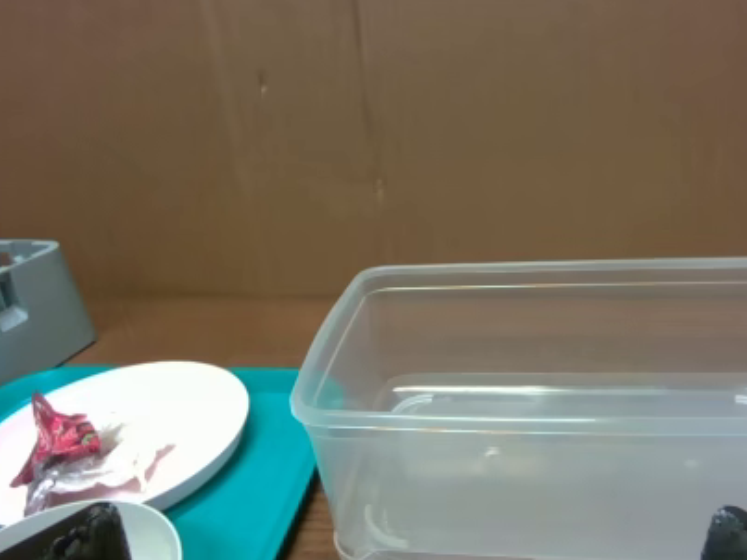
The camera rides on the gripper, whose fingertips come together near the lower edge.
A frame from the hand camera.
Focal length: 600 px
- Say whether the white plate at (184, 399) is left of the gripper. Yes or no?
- Yes.
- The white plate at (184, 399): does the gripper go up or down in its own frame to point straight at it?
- Down.
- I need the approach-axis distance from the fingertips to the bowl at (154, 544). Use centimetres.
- Approximately 15.5 centimetres.
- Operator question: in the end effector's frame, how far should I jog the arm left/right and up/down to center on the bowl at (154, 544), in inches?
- 5.2 inches left, 6.3 inches down.
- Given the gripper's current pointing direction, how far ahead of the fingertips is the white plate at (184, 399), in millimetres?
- Approximately 329 millimetres.
